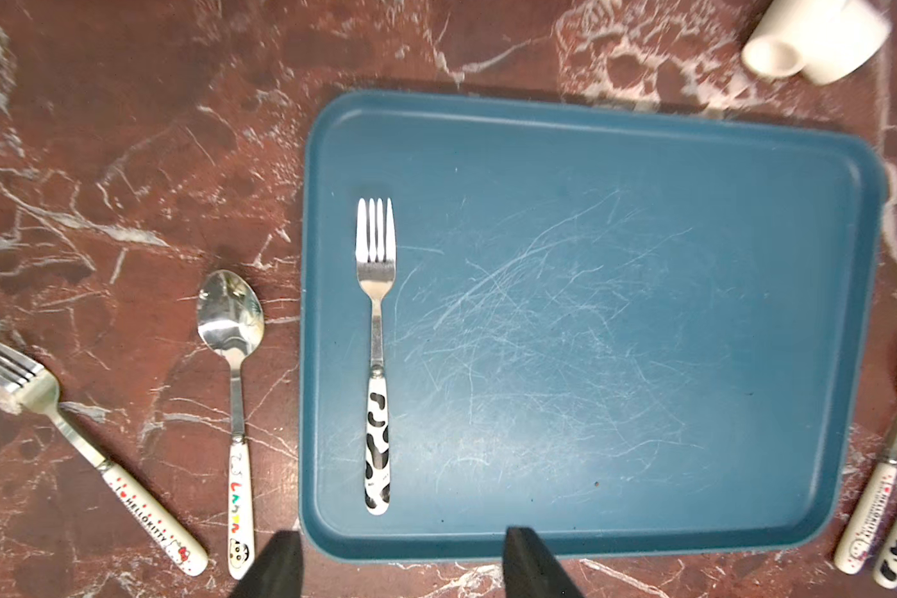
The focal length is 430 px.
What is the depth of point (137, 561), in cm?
27.1
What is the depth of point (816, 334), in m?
0.30
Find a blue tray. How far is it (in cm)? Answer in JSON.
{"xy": [627, 302], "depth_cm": 28.1}
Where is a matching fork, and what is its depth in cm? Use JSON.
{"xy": [2, 363], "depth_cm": 24.4}
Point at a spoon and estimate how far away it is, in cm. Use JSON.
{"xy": [229, 307], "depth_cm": 24.0}
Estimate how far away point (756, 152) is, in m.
0.28
